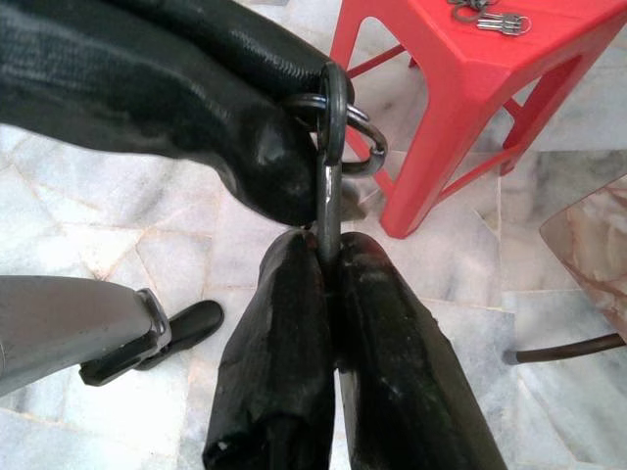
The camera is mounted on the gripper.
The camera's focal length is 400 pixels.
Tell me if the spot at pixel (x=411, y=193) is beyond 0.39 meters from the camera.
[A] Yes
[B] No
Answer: A
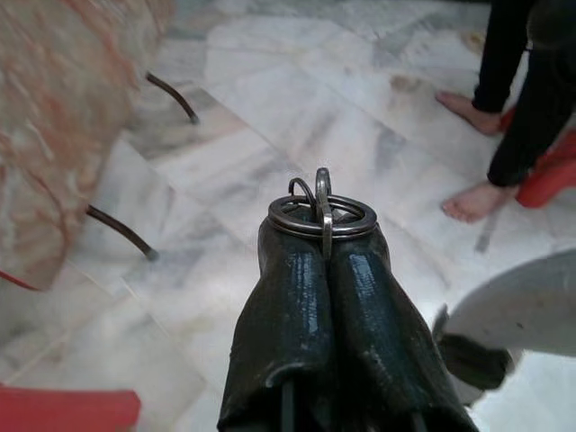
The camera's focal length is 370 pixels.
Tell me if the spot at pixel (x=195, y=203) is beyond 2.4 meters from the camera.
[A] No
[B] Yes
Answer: A
